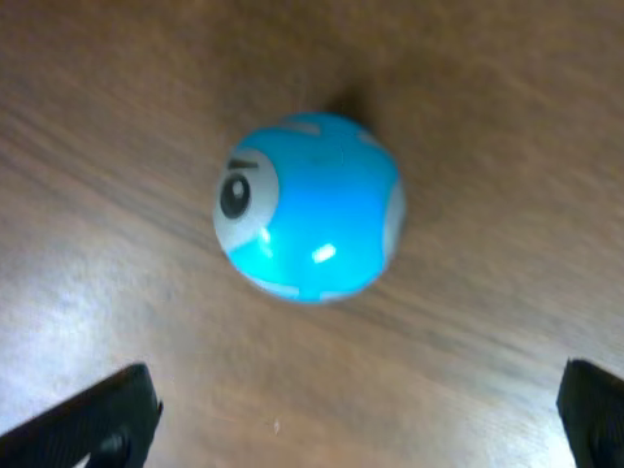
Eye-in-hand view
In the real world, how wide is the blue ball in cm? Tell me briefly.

Roughly 5.5 centimetres.

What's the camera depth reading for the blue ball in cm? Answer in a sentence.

Its depth is about 11.5 centimetres.

